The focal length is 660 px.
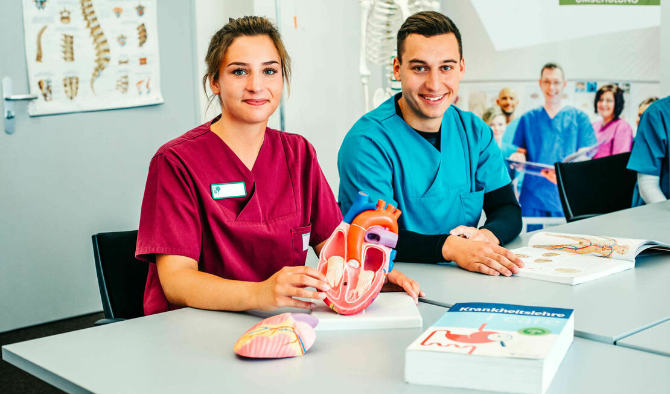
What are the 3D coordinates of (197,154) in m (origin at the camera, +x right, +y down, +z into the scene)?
(-0.30, -0.09, 1.45)

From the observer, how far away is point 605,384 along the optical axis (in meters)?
0.87

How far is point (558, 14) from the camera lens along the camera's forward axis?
12.1 ft

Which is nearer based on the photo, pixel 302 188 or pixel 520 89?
pixel 302 188

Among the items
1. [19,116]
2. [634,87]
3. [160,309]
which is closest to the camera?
[160,309]

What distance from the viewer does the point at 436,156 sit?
196 cm

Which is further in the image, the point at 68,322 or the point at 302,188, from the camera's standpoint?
the point at 68,322

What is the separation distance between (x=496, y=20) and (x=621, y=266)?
2.62 meters

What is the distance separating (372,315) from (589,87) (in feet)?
9.92

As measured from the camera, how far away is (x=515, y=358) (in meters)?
0.84

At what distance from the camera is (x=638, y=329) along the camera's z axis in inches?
43.8

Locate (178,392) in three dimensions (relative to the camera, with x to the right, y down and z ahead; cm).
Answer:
(-21, 26, 88)

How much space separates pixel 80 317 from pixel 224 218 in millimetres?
2215

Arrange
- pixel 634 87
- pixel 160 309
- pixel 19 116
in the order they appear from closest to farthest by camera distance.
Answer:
1. pixel 160 309
2. pixel 19 116
3. pixel 634 87

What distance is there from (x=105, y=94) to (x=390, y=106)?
182cm

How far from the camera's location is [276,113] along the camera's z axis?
12.3 feet

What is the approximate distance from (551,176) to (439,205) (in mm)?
2032

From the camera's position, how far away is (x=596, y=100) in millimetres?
3723

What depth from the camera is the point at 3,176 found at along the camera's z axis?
3.02 meters

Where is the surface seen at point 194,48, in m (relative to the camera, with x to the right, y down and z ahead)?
(-0.76, -0.80, 3.56)

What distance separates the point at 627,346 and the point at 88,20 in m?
2.91

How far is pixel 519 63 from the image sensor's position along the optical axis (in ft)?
12.4

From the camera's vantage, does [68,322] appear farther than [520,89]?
No
